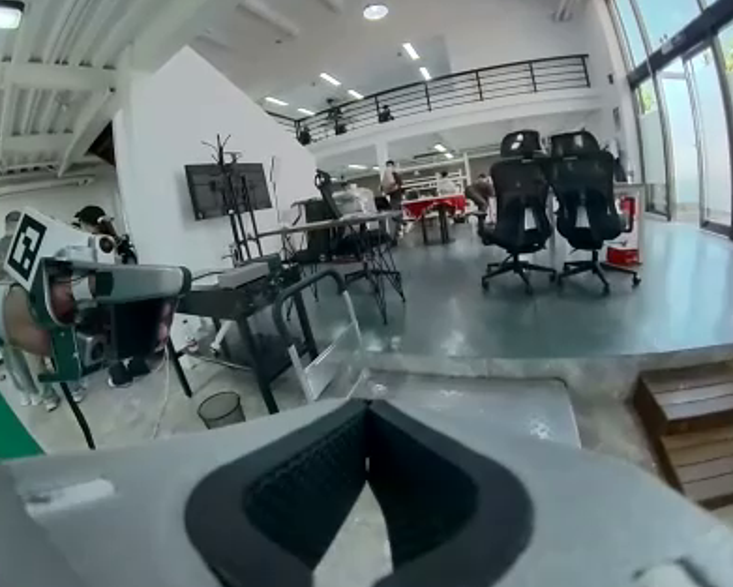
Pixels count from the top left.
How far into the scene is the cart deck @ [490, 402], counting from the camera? 123 cm
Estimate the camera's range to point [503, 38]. 455 cm
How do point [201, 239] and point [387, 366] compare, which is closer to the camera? point [387, 366]
